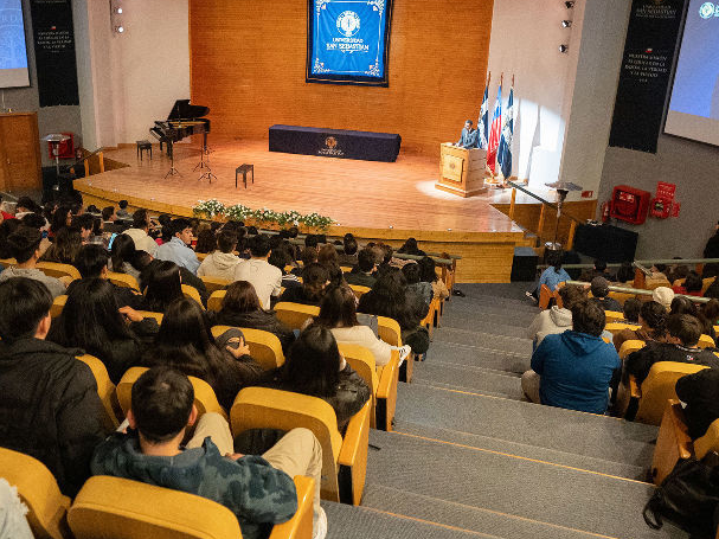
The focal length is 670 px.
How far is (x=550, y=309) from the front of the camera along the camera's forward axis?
16.2 ft

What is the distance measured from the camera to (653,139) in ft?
34.6

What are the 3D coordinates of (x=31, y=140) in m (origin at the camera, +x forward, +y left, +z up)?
(12.59, 6.52, 2.56)

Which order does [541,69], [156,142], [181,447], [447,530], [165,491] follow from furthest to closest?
1. [156,142]
2. [541,69]
3. [447,530]
4. [181,447]
5. [165,491]

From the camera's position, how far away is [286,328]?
11.6 ft

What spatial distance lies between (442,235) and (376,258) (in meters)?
4.38

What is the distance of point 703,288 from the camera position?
834cm

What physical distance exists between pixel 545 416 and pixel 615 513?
97 centimetres

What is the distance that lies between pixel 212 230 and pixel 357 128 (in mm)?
9779

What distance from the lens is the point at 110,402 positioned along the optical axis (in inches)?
101

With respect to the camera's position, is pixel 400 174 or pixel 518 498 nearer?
pixel 518 498

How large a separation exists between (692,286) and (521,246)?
122 inches

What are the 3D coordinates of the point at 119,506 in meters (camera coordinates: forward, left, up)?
(1.63, 0.60, -0.59)

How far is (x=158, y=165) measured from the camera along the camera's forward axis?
1261 centimetres

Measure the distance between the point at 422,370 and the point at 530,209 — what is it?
683 cm

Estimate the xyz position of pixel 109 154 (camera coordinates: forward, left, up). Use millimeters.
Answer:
(12945, 5052, 2319)

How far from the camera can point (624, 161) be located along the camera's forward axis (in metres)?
11.0

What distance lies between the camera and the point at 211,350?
272cm

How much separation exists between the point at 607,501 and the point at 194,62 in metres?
14.2

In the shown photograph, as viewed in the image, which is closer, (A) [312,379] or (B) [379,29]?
(A) [312,379]

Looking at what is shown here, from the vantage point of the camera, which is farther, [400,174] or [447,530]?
[400,174]

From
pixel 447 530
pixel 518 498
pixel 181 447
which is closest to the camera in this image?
pixel 181 447

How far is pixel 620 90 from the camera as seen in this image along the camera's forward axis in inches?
428
